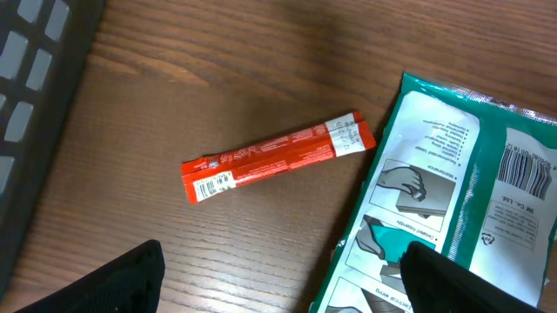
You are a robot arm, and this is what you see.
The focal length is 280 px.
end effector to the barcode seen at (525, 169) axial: 0.11 m
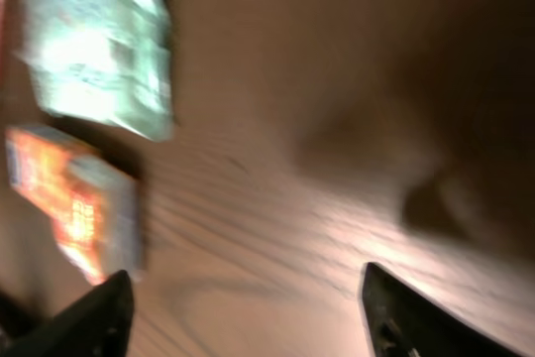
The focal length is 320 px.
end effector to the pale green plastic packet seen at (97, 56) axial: 0.09 m
